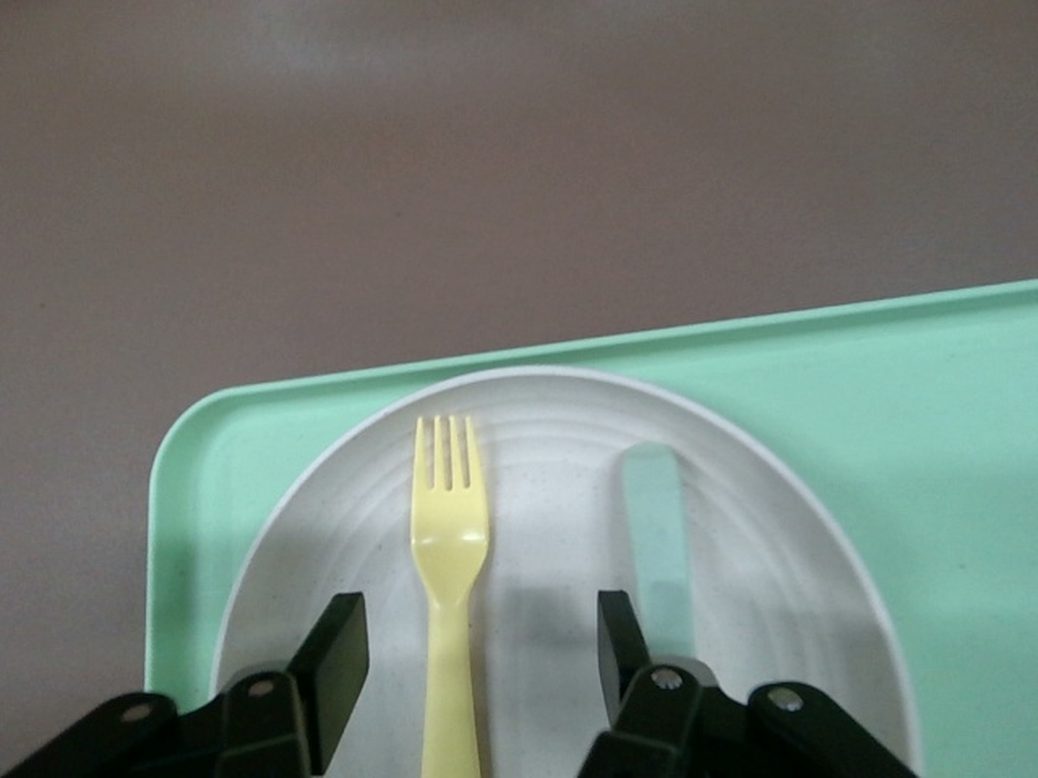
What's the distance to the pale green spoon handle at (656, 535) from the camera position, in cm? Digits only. 18.3
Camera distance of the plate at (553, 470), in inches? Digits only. 8.1
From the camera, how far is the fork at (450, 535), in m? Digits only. 0.202
